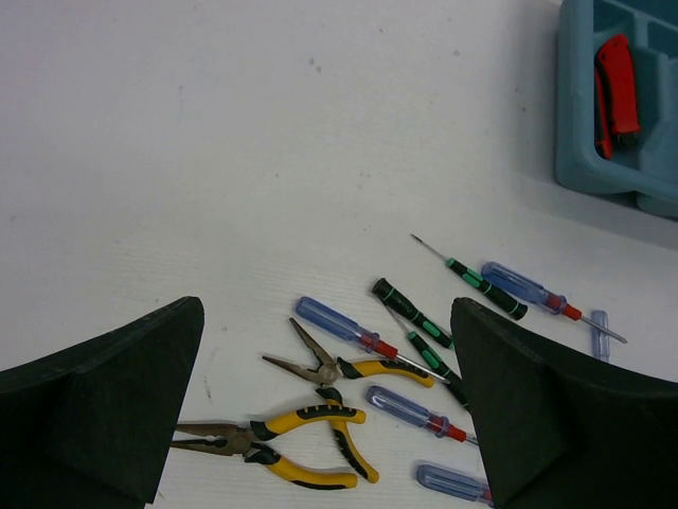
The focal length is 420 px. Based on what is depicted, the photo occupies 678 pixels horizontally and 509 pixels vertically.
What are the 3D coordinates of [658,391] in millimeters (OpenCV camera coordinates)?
(48, 20, 62)

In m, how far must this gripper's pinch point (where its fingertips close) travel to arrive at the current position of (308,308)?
0.220

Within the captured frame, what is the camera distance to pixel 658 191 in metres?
0.413

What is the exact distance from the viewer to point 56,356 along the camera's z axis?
0.297 feet

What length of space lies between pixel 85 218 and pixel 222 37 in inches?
8.76

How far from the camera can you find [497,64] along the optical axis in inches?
20.01

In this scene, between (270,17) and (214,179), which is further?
(270,17)

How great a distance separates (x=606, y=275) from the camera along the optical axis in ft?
1.594

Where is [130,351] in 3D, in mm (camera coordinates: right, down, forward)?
(-51, 22, 100)

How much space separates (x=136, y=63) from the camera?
1.252 ft

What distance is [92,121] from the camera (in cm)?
36.0

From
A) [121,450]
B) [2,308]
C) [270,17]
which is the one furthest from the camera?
[270,17]

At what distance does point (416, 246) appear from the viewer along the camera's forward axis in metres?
0.423

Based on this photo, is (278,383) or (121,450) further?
(278,383)

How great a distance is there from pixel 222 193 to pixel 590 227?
42.5 centimetres

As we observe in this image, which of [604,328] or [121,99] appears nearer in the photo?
[121,99]

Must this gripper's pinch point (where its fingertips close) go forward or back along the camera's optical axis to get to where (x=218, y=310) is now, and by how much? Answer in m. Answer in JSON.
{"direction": "forward", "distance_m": 0.207}

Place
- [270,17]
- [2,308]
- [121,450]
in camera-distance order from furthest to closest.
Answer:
[270,17] > [2,308] > [121,450]

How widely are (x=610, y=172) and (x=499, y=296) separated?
0.523 feet

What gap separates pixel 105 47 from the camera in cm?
37.7

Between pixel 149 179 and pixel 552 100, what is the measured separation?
19.04 inches

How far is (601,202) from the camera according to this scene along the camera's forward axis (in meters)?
0.508

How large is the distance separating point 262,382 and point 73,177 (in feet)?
0.773

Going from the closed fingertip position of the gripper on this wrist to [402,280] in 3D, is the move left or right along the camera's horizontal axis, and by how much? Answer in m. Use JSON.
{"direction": "right", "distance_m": 0.066}

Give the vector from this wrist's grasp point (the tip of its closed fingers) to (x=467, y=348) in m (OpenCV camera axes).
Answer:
(0.046, 0.012, -0.018)

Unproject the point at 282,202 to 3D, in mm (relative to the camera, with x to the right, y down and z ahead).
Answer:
(-56, -55, 393)

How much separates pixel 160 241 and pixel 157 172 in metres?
0.063
